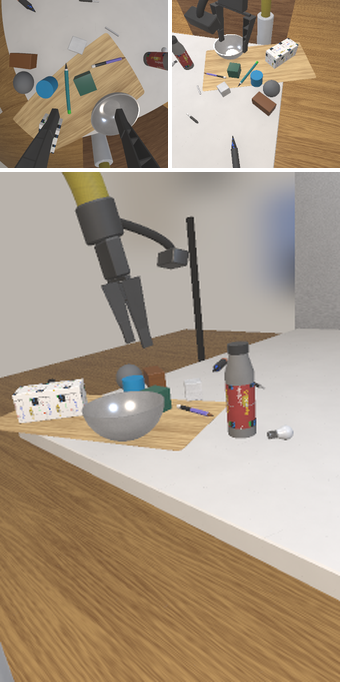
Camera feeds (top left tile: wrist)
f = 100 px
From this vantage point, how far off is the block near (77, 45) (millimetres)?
192
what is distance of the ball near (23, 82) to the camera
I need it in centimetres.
19.4
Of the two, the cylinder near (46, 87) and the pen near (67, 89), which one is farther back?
pen
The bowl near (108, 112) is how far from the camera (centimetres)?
27.2
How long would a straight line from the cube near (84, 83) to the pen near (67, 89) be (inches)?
2.3
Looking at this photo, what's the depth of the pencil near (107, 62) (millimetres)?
228
